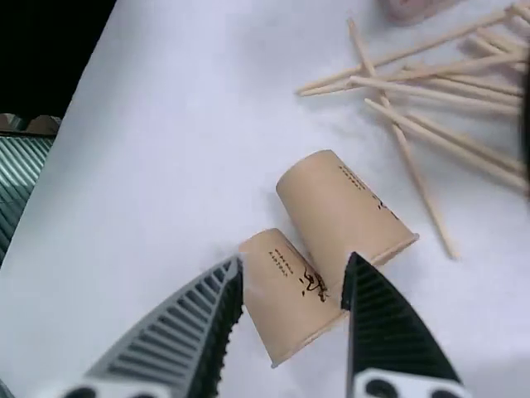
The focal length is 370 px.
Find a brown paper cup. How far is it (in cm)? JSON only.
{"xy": [339, 217], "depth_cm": 22.4}
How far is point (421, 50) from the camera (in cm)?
26.8
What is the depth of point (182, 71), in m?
0.365
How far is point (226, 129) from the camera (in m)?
0.346
